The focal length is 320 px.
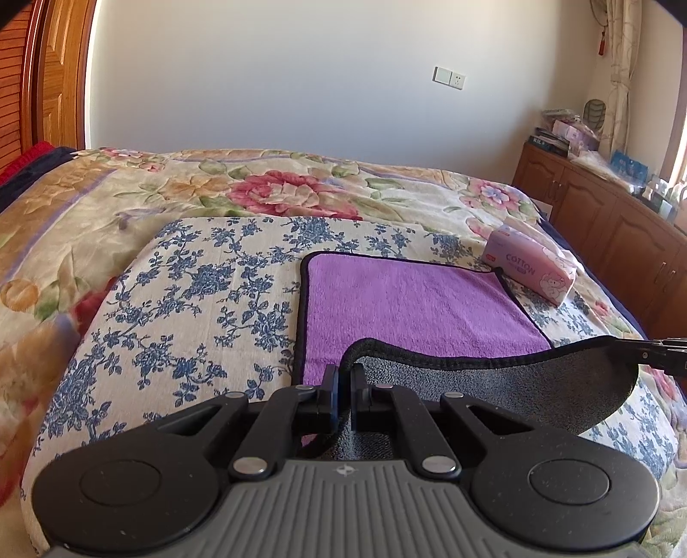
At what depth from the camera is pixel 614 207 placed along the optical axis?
3.191 ft

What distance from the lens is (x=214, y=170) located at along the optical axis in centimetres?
67.7

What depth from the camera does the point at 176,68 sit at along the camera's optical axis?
3.641 feet

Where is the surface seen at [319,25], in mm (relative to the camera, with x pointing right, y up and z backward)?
(-130, 1286, -1103)

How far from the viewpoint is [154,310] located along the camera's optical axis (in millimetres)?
269

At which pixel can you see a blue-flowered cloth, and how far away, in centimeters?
(201,292), 30.5 centimeters

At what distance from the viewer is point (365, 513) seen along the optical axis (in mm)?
47

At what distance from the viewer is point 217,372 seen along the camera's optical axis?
0.23 m

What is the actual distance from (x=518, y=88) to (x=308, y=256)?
5.919ft

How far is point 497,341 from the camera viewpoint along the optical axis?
1.025 ft

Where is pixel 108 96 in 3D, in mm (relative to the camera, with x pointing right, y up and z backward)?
(-1273, 1072, -1085)

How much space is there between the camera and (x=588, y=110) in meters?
1.33

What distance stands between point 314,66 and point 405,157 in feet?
2.25

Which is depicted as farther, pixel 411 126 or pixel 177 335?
pixel 411 126

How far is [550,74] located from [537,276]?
5.900 ft

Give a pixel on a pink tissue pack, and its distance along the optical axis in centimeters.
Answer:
(530, 268), 43.1 centimeters

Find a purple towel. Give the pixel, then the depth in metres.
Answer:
(411,305), 0.344 metres

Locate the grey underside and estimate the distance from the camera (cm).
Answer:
[507, 395], 17.9 cm

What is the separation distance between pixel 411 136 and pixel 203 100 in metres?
1.09
